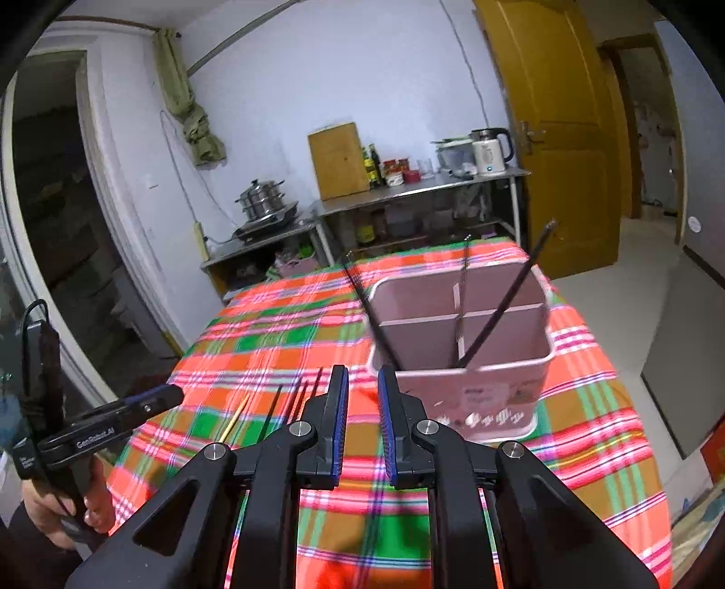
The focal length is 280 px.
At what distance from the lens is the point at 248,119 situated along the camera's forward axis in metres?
1.383

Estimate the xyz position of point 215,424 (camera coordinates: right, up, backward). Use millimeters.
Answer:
(-210, -175, -340)

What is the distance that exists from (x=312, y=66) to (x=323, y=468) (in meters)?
1.881

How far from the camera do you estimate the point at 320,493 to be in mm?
228

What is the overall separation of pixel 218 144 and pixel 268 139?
1.151 feet

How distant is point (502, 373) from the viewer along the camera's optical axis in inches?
6.80

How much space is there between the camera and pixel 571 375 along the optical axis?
235 millimetres

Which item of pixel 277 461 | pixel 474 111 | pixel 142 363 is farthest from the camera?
pixel 142 363

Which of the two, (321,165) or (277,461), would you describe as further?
(321,165)

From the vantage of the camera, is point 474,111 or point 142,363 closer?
point 474,111

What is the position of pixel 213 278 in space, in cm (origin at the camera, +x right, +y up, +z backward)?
(-85.7, 14.9, -147.6)

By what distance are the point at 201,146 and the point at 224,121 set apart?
22.5cm

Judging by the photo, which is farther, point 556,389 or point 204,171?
point 204,171

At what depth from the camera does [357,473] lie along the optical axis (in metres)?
0.240

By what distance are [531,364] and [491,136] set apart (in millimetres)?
1278

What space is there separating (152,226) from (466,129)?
182.6 cm

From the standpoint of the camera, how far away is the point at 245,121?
4.556 feet

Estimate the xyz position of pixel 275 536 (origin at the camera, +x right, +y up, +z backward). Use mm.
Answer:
(-17, -48, -40)

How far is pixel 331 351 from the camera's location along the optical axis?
41.0cm

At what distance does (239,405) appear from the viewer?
0.363 m

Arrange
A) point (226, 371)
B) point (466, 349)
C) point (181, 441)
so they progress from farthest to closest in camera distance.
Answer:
1. point (226, 371)
2. point (181, 441)
3. point (466, 349)

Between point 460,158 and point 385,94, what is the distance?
1.935 ft

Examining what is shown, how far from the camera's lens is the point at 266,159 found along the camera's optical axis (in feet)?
5.018
